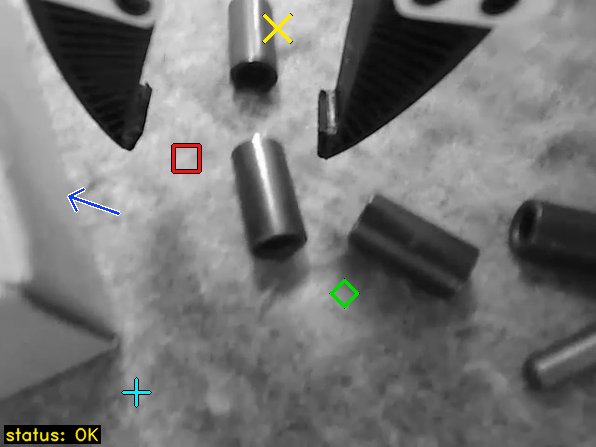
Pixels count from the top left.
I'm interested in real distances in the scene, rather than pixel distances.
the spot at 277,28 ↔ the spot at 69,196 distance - 4 inches.
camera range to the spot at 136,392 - 4 inches.
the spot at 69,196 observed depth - 5 inches.
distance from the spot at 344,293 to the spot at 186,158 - 3 inches.
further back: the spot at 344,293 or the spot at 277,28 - The spot at 277,28.
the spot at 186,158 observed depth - 6 inches.
